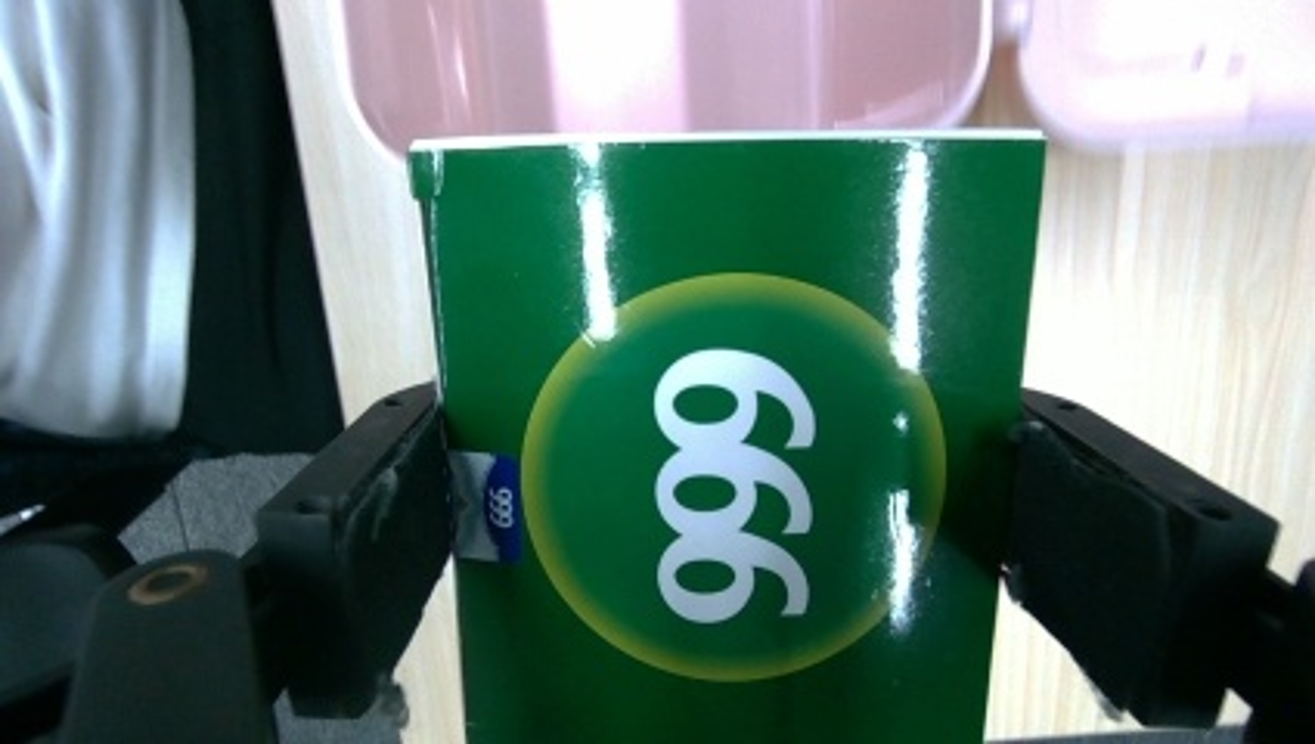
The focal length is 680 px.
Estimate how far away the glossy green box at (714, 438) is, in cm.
8.3
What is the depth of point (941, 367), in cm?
7.9
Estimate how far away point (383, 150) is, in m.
0.281
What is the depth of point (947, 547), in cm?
8.3
